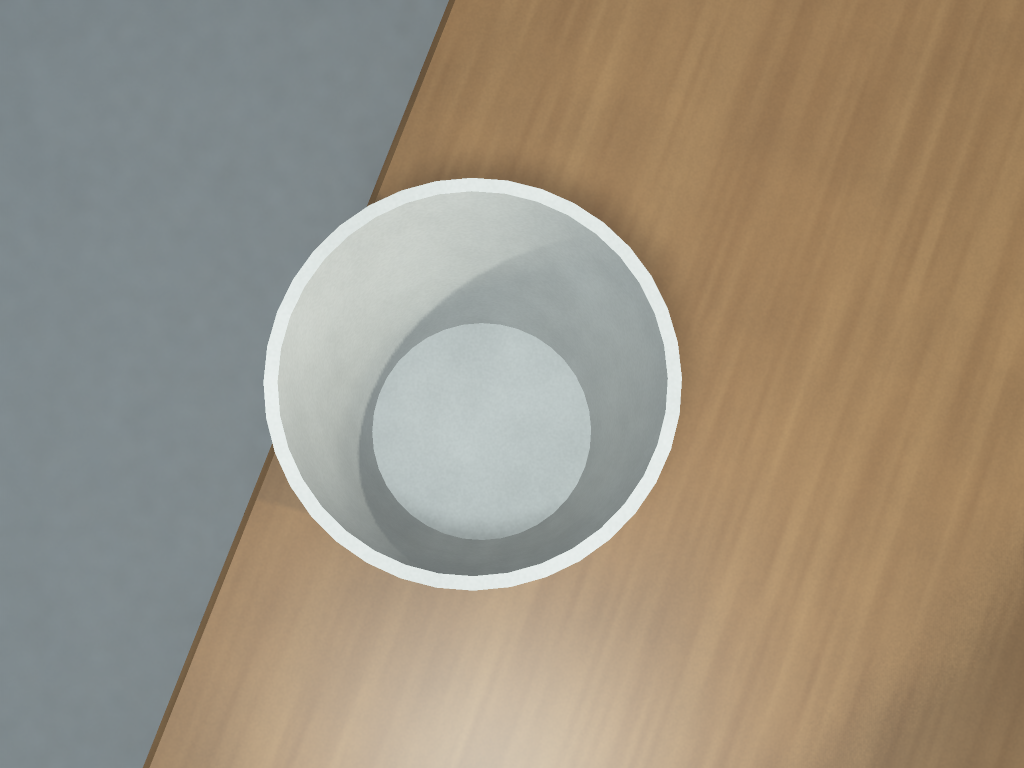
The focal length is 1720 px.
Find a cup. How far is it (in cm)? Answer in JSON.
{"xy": [472, 384], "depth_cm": 44.5}
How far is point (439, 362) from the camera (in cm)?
44.6
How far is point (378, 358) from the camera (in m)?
0.432
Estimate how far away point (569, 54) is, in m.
0.463
